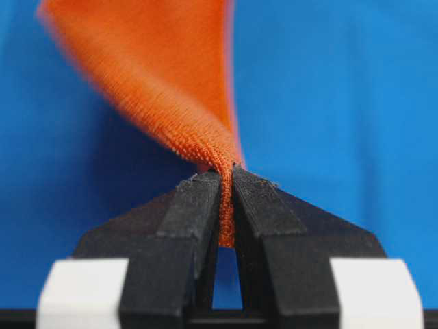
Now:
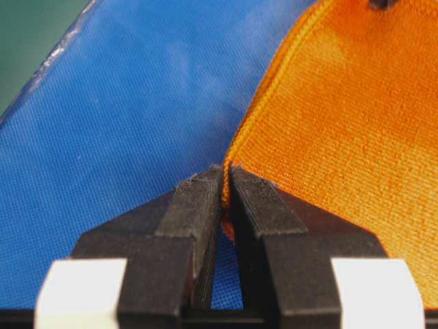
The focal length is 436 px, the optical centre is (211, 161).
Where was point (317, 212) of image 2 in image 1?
on the gripper
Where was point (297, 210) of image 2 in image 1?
on the gripper
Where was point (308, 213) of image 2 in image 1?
on the gripper
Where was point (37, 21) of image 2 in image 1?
out of view
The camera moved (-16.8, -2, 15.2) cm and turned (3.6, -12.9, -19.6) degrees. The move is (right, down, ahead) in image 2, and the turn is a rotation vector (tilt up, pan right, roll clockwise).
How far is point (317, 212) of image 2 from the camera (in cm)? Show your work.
Match in image 1: it moves with the camera, so can't triangulate
Depth: about 9.0 cm
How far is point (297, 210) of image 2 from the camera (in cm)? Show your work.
Match in image 1: it moves with the camera, so can't triangulate
Depth: about 9.3 cm
